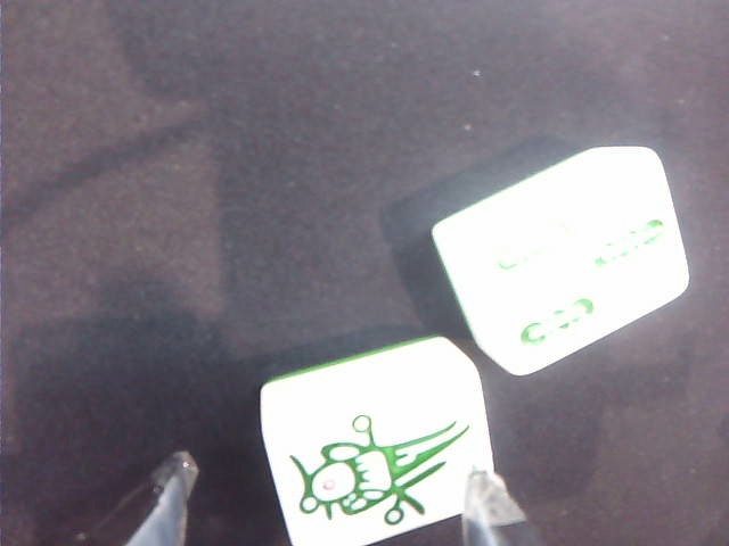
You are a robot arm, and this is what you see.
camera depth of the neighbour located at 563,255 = 0.102 m
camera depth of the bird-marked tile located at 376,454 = 0.102 m
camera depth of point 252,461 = 0.120 m
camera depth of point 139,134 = 0.100 m
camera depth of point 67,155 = 0.098 m
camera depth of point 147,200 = 0.103 m
